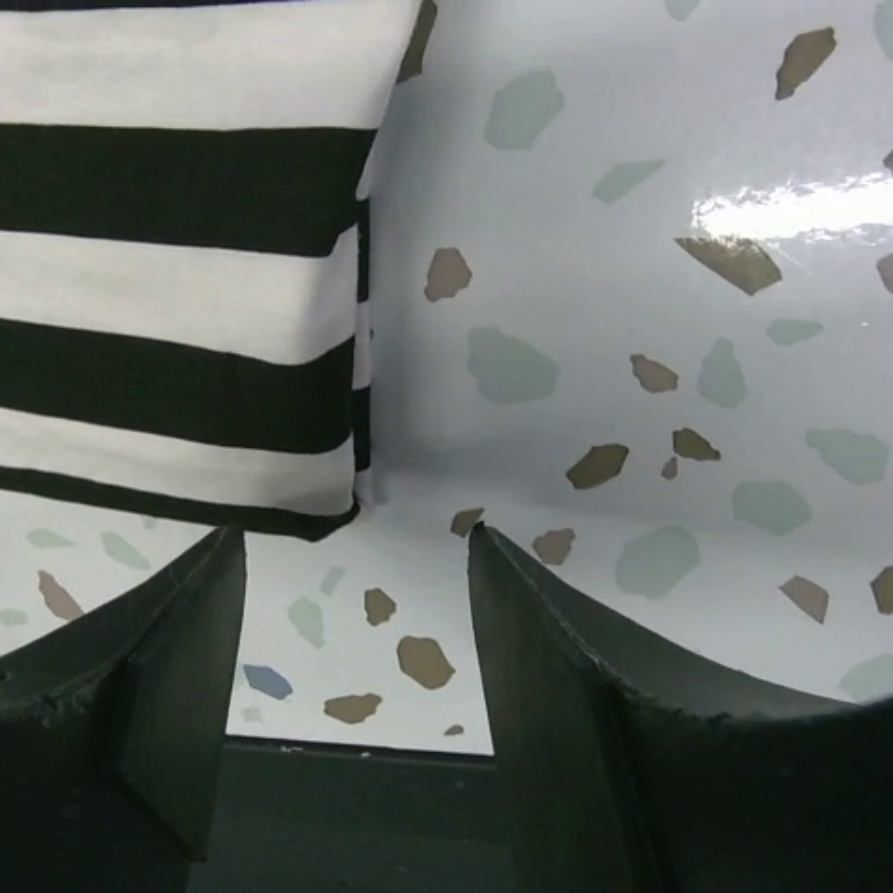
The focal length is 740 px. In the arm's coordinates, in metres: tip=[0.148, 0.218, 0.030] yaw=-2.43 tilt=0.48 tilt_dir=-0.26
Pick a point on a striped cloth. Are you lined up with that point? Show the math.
Striped cloth: pixel (60, 242)
Going straight down, the gripper lands at: (386, 488)
Gap right in the image ≈ -0.065 m
Gap up in the image ≈ 0.055 m
Image right, in the arm's axes = (cos(yaw), sin(yaw)) = (cos(-2.43), sin(-2.43)) = (-0.757, -0.653)
Image up, in the arm's axes = (-sin(yaw), cos(yaw)) = (0.653, -0.757)
Move = gap right × image right + gap up × image up = -0.065 × (-0.757, -0.653) + 0.055 × (0.653, -0.757) = (0.085, 0.001) m
Target = tip + move = (0.148, 0.218) + (0.085, 0.001) = (0.233, 0.219) m
Length of the move = √(0.085² + 0.001²) = 0.085 m
Lined up (within 0.02 m)? 0.085 ≥ 0.02, so no
